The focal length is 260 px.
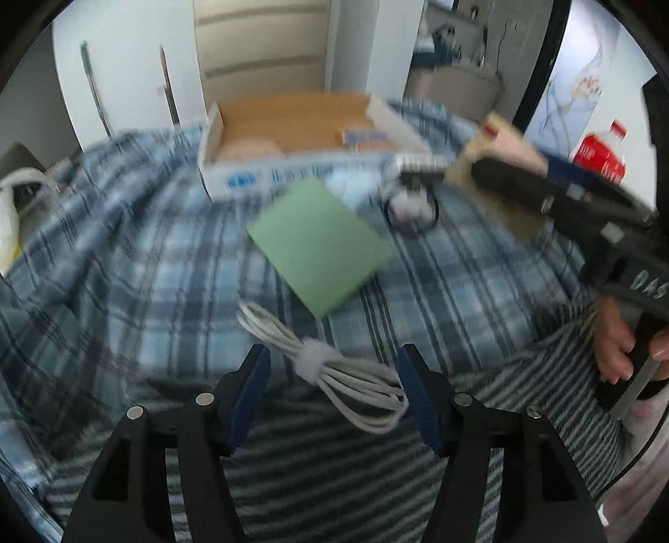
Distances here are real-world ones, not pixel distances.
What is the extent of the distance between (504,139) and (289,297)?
0.592 feet

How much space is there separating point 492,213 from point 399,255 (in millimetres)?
109

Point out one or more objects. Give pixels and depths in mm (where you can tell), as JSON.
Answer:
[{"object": "red-labelled bottle", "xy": [602, 155]}, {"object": "striped cloth", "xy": [335, 472], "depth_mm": 103}, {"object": "bundled white cable", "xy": [335, 372]}]

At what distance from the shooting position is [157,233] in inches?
7.96

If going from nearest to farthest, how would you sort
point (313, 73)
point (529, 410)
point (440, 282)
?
point (529, 410) → point (440, 282) → point (313, 73)

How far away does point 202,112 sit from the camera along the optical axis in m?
1.147

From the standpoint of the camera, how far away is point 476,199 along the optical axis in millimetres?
105

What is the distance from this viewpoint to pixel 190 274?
184 millimetres

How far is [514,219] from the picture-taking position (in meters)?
0.100

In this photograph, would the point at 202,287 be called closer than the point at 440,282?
Yes

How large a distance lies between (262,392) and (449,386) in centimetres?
7.2

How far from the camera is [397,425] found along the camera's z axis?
0.124 metres

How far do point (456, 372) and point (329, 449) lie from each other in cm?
10.4

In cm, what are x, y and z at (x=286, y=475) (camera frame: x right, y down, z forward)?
(-2.4, 9.5, 9.8)

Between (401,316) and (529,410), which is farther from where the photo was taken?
(401,316)

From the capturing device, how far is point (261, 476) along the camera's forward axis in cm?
9.5

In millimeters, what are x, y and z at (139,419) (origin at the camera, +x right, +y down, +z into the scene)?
(-60, 42, 54)

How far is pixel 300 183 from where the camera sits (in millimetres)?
194
